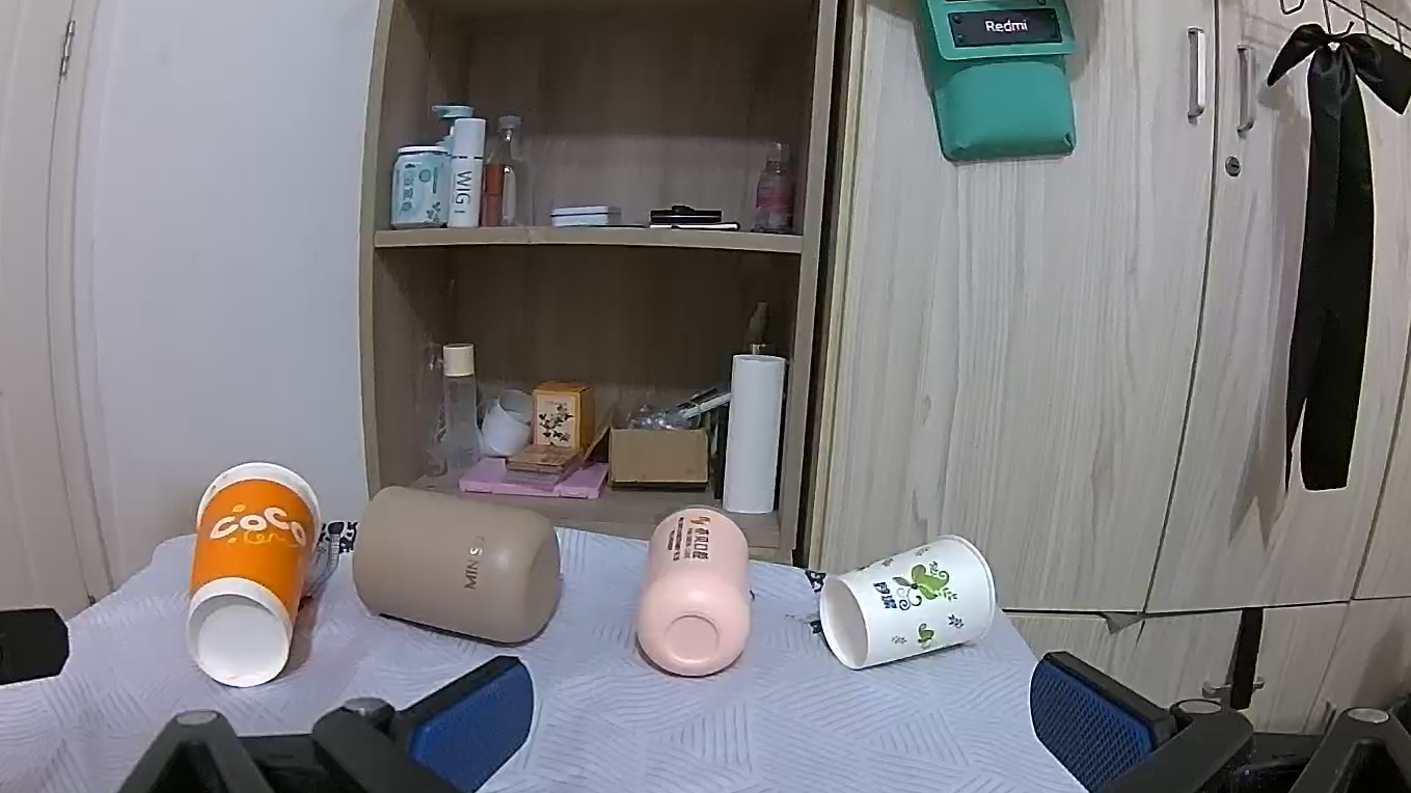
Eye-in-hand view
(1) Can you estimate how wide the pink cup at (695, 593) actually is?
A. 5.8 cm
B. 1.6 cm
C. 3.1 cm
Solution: A
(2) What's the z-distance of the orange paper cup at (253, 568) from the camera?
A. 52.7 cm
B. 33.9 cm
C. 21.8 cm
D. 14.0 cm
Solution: B
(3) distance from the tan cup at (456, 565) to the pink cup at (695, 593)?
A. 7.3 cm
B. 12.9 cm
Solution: B
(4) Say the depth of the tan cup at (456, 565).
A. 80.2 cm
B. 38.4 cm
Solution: B
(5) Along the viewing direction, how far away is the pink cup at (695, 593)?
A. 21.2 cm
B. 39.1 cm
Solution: B
